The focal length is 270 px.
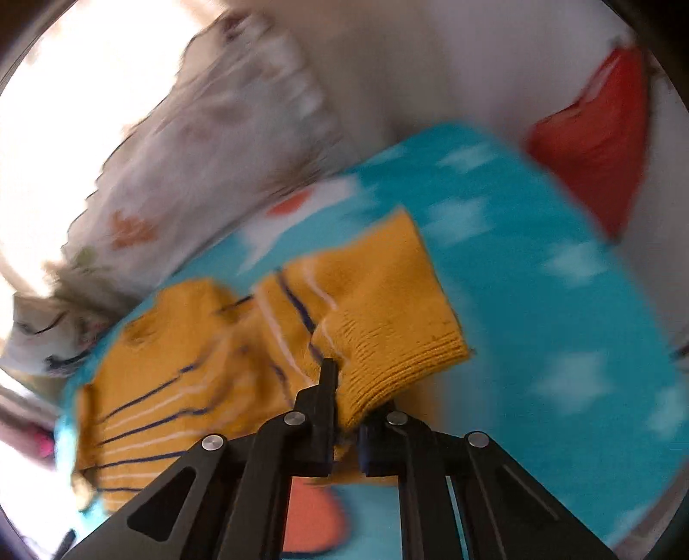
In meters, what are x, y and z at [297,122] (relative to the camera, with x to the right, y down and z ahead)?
(-0.051, -0.200, 0.258)

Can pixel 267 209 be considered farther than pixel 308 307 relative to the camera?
Yes

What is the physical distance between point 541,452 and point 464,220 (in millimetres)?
206

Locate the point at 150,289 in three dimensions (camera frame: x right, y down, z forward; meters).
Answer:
(-0.331, -0.010, 0.375)

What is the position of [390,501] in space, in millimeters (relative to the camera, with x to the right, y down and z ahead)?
(34, 140, 138)

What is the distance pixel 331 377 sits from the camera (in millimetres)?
97

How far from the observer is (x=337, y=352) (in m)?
0.11

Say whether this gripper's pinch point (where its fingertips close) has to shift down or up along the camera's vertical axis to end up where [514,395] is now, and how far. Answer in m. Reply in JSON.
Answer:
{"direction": "down", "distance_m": 0.032}

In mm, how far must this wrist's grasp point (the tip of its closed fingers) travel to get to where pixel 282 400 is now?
86

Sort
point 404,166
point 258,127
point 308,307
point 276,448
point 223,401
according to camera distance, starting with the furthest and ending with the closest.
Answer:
1. point 404,166
2. point 258,127
3. point 223,401
4. point 308,307
5. point 276,448

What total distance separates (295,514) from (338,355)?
0.510ft

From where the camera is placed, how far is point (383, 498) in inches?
5.55

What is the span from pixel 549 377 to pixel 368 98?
13.47 inches

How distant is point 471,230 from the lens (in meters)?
0.21

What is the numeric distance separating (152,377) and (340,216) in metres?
0.30

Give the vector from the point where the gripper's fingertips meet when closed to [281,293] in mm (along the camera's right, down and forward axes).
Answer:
(-34, -37, 15)

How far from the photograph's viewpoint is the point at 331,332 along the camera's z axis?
11.2 cm

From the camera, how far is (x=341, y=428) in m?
0.08

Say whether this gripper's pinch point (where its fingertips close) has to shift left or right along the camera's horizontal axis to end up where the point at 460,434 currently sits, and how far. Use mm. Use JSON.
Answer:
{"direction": "right", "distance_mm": 78}

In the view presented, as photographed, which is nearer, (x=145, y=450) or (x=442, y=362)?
(x=442, y=362)

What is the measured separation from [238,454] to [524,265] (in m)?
0.23

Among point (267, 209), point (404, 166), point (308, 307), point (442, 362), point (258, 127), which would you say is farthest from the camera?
point (267, 209)

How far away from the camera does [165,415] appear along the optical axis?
0.23 metres

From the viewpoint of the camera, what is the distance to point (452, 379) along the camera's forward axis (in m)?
0.17

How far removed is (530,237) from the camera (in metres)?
0.19

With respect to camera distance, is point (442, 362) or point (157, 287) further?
point (157, 287)

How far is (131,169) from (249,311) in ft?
0.79
